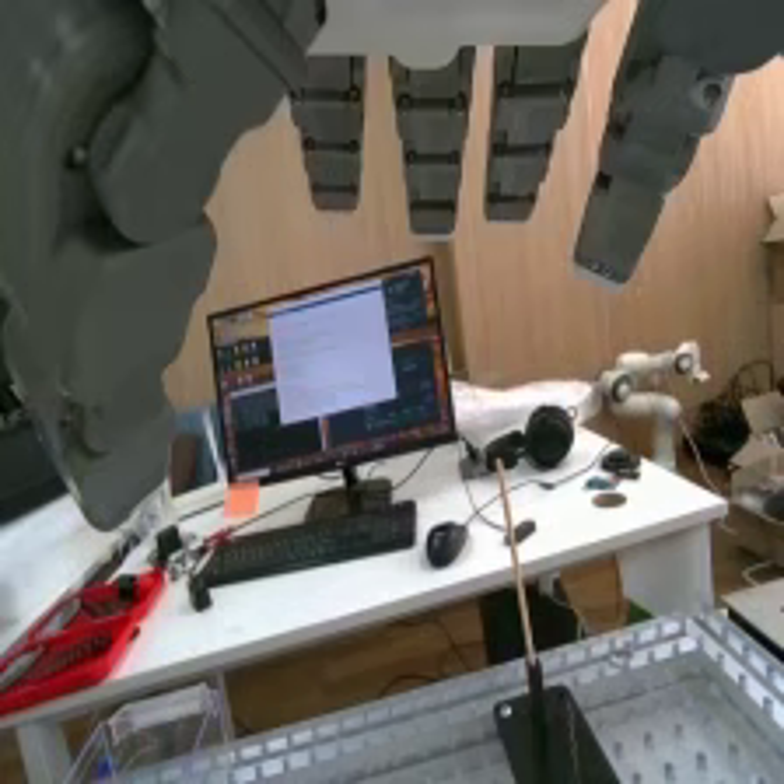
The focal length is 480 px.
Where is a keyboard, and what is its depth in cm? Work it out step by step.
Location: (267, 554)
Opposite edges: (206, 568), (414, 523)
Apparent span = sqrt((414 - 206)^2 + (568 - 523)^2) = 213 px
Real span: about 42.5 cm
Depth = focal length * real span / apparent span = 480 * 42.5 / 213 = 95.8 cm
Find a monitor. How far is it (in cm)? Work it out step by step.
Location: (348, 372)
Opposite edges: (220, 396), (445, 364)
Apparent span = sqrt((445 - 220)^2 + (396 - 364)^2) = 227 px
Real span: about 53.0 cm
Depth = focal length * real span / apparent span = 480 * 53.0 / 227 = 112.1 cm
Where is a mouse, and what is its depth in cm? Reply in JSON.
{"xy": [446, 540], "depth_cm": 81.1}
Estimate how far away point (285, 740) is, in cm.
44.9
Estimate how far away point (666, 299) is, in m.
2.761
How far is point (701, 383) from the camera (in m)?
2.822
